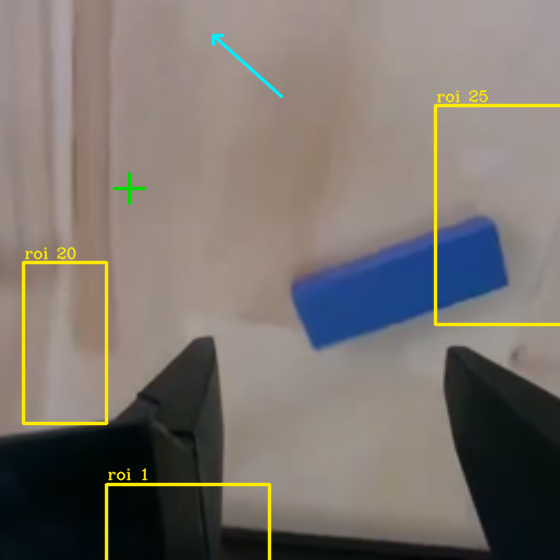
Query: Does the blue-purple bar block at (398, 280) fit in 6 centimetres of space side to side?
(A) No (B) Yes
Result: (B)
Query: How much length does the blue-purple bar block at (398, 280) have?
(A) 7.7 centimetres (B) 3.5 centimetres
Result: (A)
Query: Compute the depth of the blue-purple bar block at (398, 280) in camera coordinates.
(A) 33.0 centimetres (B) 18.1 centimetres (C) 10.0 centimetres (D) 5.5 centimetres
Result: (B)
